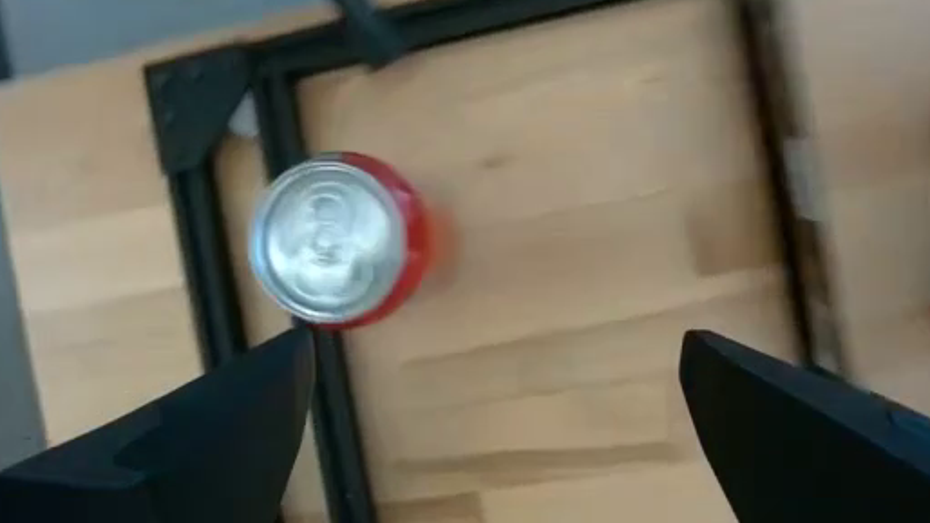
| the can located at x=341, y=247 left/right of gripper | left |
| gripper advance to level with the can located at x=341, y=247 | 9cm |
